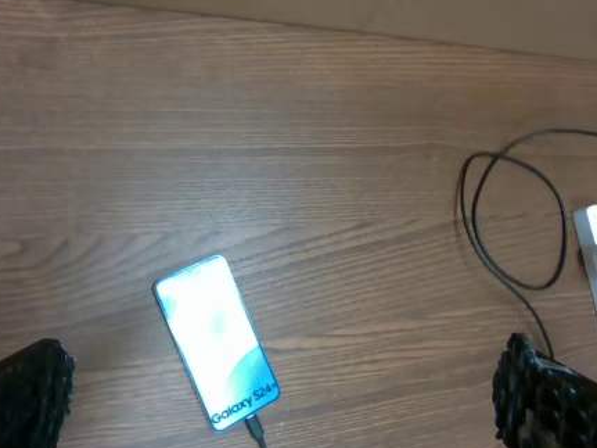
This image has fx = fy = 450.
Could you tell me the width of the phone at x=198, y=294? The phone at x=198, y=294 is approximately 3.0 inches in width.
